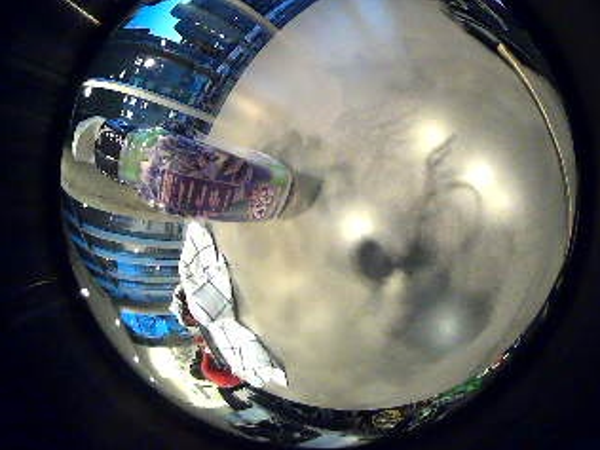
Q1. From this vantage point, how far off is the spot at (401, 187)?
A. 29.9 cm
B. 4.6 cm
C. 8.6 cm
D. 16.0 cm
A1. C. 8.6 cm

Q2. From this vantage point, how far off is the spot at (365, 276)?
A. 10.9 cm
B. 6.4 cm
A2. A. 10.9 cm

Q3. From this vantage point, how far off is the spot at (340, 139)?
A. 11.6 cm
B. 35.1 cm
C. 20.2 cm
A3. A. 11.6 cm

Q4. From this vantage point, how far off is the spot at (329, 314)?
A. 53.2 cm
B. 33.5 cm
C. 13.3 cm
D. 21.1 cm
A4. C. 13.3 cm

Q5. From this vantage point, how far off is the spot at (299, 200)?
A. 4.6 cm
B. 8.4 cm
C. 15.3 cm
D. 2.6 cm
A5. C. 15.3 cm

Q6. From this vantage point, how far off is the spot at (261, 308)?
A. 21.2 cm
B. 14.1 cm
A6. A. 21.2 cm

